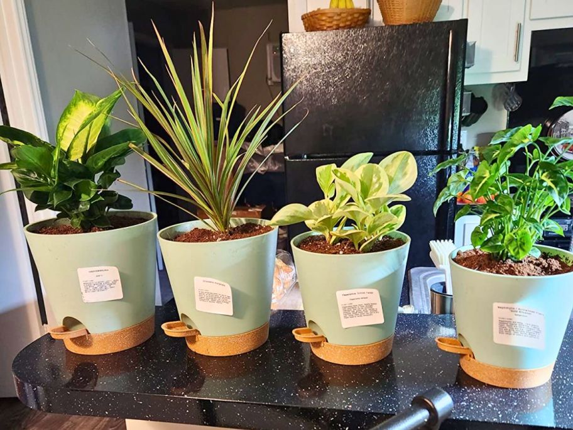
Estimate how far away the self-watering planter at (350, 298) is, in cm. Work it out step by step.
Edge pixels: (315, 232), (315, 356)
Real span ≈ 17.6 cm
Span in pixels = 356 - 232 = 124 px
Focal length ≈ 410 px
Distance from the camera = focal length * real span / span in pixels = 410 * 17.6 / 124 = 58.2 cm
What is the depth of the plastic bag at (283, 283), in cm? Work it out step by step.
Edge pixels: (281, 249), (275, 310)
Real span ≈ 15.6 cm
Span in pixels = sqrt((281 - 275)^2 + (310 - 249)^2) = 61 px
Distance from the camera = focal length * real span / span in pixels = 410 * 15.6 / 61 = 104.9 cm
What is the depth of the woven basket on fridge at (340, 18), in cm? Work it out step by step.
Edge pixels: (302, 21), (370, 16)
Real span ≈ 27.8 cm
Span in pixels = sqrt((370 - 302)^2 + (21 - 16)^2) = 68 px
Distance from the camera = focal length * real span / span in pixels = 410 * 27.8 / 68 = 167.6 cm
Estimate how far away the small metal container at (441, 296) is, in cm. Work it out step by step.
Edge pixels: (441, 281), (441, 314)
Real span ≈ 6.9 cm
Span in pixels = 314 - 281 = 33 px
Distance from the camera = focal length * real span / span in pixels = 410 * 6.9 / 33 = 85.7 cm
